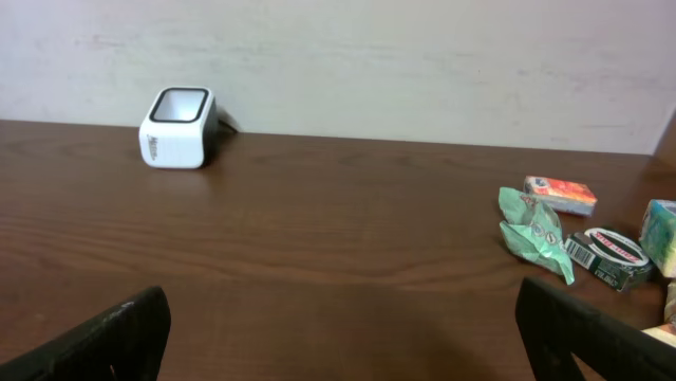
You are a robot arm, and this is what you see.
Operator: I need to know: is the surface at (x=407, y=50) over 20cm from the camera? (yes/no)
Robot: yes
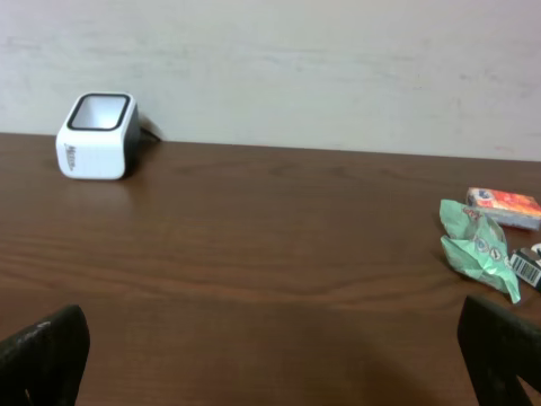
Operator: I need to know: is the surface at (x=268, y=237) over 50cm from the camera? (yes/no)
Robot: no
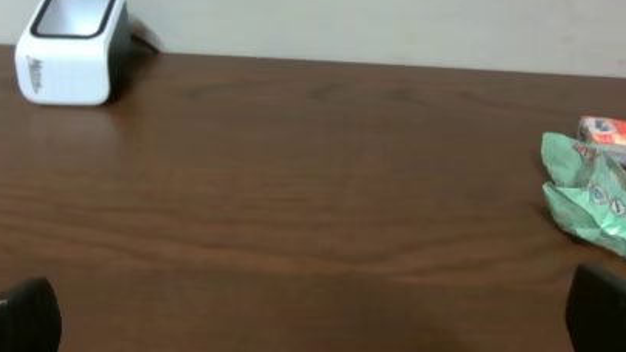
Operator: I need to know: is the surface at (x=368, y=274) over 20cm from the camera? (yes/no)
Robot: yes
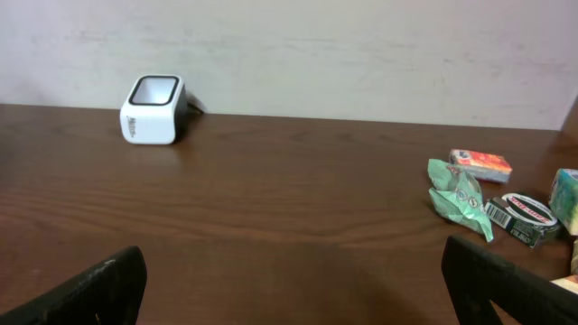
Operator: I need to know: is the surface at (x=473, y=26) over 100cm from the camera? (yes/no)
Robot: no
